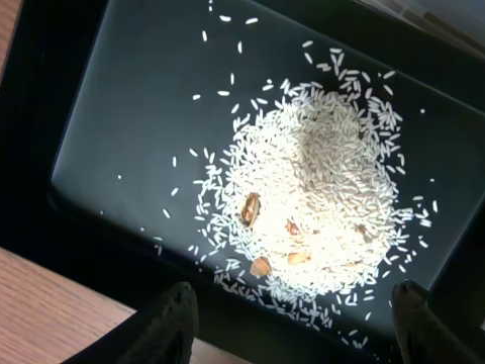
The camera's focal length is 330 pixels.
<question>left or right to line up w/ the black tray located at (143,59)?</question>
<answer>left</answer>
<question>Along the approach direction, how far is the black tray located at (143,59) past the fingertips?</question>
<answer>0.135 m</answer>
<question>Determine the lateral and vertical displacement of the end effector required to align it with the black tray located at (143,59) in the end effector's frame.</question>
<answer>left: 0.087 m, up: 0.053 m</answer>
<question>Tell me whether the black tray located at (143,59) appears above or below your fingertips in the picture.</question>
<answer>above</answer>
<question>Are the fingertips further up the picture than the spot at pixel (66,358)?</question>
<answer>yes</answer>
